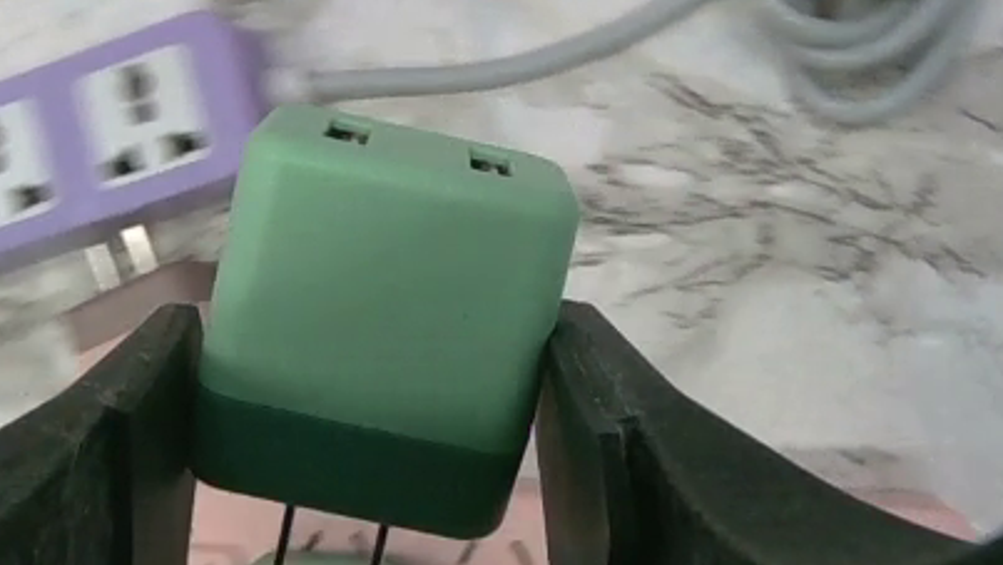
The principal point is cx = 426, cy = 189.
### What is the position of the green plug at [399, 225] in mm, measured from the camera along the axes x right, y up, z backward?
-3, -4, -121

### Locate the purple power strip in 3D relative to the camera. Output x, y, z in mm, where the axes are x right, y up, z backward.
-95, 12, -304

